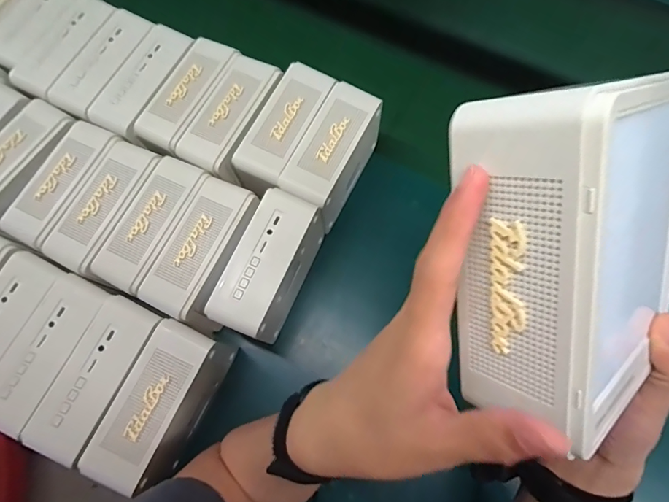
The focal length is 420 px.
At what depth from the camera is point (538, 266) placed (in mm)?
147

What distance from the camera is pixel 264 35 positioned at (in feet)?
2.95

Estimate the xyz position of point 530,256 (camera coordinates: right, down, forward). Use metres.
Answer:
(0.070, 0.002, 0.148)

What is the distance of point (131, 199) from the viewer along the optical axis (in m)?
0.42

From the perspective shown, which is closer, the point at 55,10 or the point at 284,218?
the point at 284,218

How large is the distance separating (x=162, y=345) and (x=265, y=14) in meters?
0.79

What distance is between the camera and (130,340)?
1.237ft

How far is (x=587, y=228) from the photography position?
0.432 ft

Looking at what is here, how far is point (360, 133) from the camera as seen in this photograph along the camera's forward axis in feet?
1.40

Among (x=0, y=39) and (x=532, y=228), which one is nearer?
(x=532, y=228)

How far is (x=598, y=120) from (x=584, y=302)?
5.9 centimetres

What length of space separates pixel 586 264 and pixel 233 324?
0.30 metres

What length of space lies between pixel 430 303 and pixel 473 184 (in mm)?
50

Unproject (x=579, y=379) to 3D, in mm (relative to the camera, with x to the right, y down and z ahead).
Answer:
(88, 46, 150)

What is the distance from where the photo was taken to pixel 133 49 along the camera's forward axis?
0.47m

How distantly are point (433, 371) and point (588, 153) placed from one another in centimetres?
9.9

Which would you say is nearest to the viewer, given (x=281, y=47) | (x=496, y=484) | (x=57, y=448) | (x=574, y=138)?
(x=574, y=138)

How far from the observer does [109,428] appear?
0.36m

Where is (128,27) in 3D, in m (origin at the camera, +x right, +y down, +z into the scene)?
(-0.234, -0.255, 0.477)

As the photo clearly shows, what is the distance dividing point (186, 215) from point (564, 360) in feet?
1.16

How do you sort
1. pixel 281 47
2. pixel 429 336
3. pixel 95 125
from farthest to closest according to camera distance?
1. pixel 281 47
2. pixel 95 125
3. pixel 429 336

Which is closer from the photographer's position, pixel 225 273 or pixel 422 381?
pixel 422 381

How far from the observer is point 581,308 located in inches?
5.54
